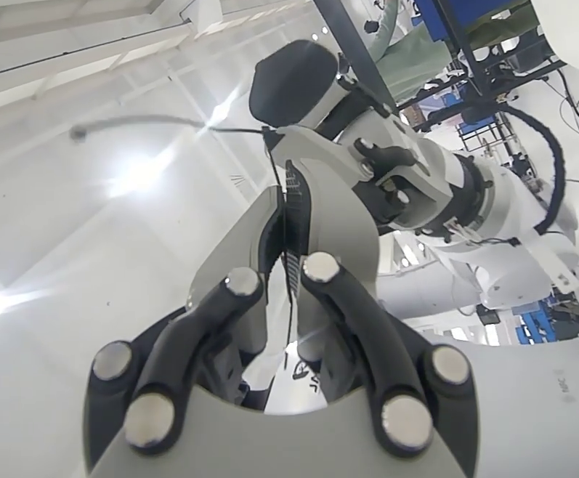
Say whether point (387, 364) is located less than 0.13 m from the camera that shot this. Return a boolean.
true
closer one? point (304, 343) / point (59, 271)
point (304, 343)
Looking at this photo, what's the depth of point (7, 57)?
3.09 m
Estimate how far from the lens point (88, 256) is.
3.78 m
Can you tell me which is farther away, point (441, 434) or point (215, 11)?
point (215, 11)
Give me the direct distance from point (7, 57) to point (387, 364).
4.57 m
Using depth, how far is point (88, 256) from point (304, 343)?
4.28 m
